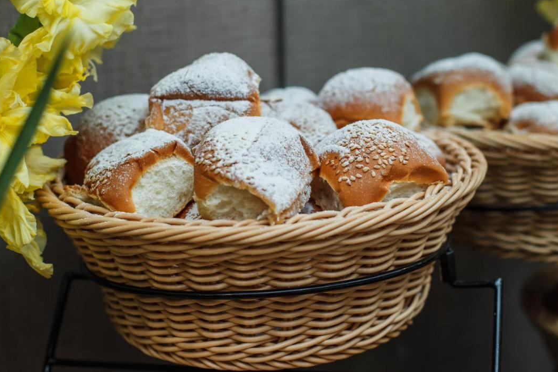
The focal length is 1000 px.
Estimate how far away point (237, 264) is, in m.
0.667
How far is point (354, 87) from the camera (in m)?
0.844
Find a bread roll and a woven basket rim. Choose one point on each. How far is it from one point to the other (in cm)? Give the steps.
Bread roll: pixel (372, 166), depth ≈ 70.6 cm
Woven basket rim: pixel (290, 227), depth ≈ 64.4 cm
Difference across the image ≈ 6.9 cm
Depth difference = 70.6 - 64.4 = 6.2 cm
Distance = √(difference across the image² + depth difference²) = √(6.9² + 6.2²) = 9.3 cm
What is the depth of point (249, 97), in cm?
76.5
